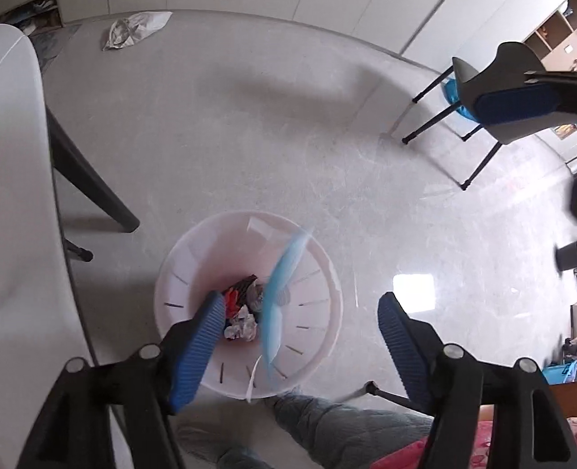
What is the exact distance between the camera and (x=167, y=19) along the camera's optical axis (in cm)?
110.4

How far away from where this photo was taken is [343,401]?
0.828 meters

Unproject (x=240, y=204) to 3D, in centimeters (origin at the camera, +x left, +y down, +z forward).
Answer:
(16.5, -10.4, 94.0)

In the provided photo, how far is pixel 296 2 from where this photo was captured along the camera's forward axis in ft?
3.882

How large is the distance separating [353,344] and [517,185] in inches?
73.39

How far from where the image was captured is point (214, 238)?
0.409 m

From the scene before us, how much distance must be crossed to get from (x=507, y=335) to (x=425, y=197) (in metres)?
0.965

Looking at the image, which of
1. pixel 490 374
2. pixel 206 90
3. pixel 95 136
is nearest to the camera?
pixel 490 374

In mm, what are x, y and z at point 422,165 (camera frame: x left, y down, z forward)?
(-680, -351, 1261)

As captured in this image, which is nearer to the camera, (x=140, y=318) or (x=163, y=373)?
(x=163, y=373)

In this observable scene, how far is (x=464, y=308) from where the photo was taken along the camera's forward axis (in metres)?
1.086

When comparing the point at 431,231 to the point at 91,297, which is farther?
the point at 431,231

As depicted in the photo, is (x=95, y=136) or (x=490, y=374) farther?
(x=95, y=136)

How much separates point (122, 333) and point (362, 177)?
1080 mm

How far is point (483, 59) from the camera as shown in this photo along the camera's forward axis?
1.381 metres

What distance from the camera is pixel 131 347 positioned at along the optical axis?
0.703m

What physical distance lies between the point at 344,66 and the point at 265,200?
0.993 metres

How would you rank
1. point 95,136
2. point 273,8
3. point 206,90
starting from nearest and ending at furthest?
point 95,136, point 206,90, point 273,8

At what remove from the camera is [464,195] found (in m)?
1.305

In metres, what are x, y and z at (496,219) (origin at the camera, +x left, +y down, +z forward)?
(-1.282, -0.092, 1.351)

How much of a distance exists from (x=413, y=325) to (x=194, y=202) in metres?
0.895

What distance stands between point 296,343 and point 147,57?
1.392 metres

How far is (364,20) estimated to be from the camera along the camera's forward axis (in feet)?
4.194
